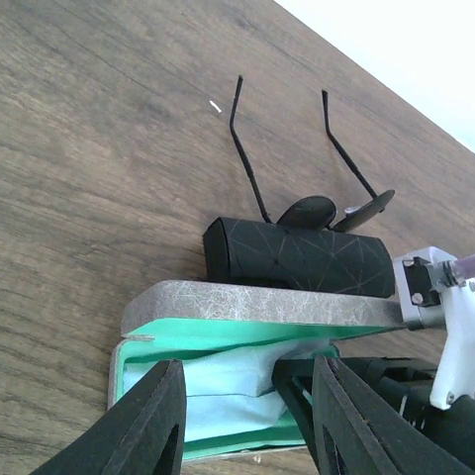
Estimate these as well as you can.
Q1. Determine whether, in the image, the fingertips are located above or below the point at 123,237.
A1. Below

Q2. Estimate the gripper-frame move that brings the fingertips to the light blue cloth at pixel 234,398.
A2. Left 0.9 cm / down 11.0 cm / forward 9.8 cm

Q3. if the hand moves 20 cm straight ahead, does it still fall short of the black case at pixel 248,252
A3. No

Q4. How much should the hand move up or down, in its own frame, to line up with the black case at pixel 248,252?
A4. Down 4.2 cm

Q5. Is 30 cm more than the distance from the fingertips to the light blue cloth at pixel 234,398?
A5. Yes

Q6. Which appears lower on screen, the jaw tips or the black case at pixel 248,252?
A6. The jaw tips

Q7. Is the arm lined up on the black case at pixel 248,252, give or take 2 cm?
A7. No

